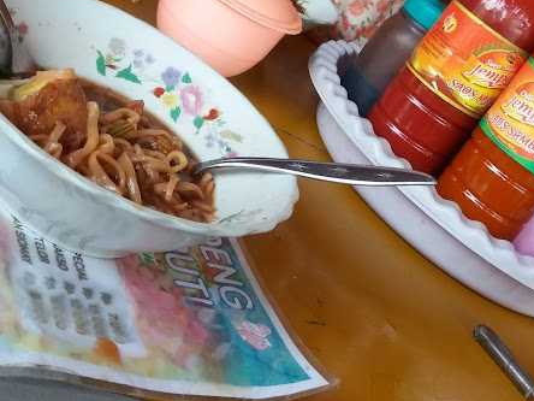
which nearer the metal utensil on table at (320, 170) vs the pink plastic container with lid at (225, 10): The metal utensil on table.
